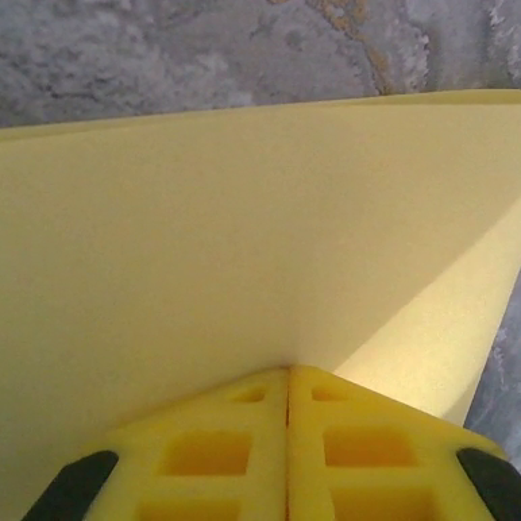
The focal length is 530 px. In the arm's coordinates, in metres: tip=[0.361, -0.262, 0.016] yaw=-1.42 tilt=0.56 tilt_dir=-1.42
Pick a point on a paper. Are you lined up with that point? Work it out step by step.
Paper: at (110, 270)
Where the gripper would land: (282, 395)
Offset right in the picture ≈ -0.026 m
Offset up in the picture ≈ 0.036 m
Picture right, in the arm's axes = (cos(yaw), sin(yaw)) = (cos(-1.42), sin(-1.42)) = (0.150, -0.989)
Picture up, in the arm's axes = (-sin(yaw), cos(yaw)) = (0.989, 0.150)
Move = offset right × picture right + offset up × picture up = -0.026 × (0.150, -0.989) + 0.036 × (0.989, 0.150) = (0.032, 0.031) m
Target = tip + move = (0.361, -0.262) + (0.032, 0.031) = (0.393, -0.231) m
Length of the move = √(0.032² + 0.031²) = 0.045 m
Lined up (within 0.02 m)? 0.045 ≥ 0.02, so no
